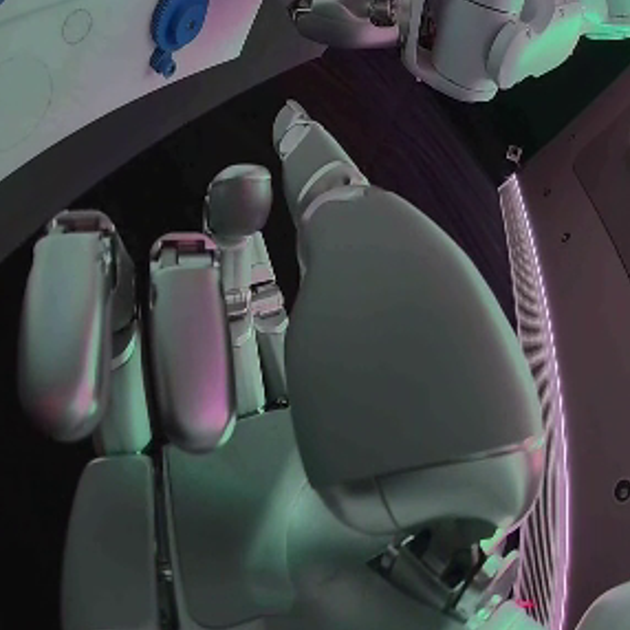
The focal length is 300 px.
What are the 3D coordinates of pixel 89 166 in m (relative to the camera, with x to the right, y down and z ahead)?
(-0.238, -0.112, 0.238)

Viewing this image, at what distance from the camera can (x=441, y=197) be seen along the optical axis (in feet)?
5.254

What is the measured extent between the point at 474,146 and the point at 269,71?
2599 millimetres

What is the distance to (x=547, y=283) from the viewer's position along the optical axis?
162.5 centimetres

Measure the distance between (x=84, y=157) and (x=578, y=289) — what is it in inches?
85.43

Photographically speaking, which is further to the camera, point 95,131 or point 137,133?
point 137,133

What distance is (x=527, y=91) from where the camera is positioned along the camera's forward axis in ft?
6.413

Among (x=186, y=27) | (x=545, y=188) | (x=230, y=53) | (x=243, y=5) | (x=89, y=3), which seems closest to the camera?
(x=89, y=3)

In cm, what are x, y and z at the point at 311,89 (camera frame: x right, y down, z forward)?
(-1.4, -77.8, 112.1)

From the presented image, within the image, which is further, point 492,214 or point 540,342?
point 492,214

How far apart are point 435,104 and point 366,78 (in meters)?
1.037

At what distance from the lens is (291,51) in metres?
0.493

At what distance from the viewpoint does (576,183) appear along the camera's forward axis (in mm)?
1678

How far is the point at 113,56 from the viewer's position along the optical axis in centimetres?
16.4

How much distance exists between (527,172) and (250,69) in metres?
2.935

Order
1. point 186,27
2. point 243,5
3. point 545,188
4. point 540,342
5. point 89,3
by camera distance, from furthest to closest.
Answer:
point 545,188 → point 540,342 → point 243,5 → point 186,27 → point 89,3

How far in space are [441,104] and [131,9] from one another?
108.67 inches

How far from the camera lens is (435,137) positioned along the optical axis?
73.74 inches

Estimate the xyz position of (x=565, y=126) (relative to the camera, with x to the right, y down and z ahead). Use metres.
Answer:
(2.467, -1.308, 2.004)

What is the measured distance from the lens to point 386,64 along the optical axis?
1800mm

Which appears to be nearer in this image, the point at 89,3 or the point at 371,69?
the point at 89,3

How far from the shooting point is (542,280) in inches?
65.68

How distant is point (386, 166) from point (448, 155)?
0.955 metres
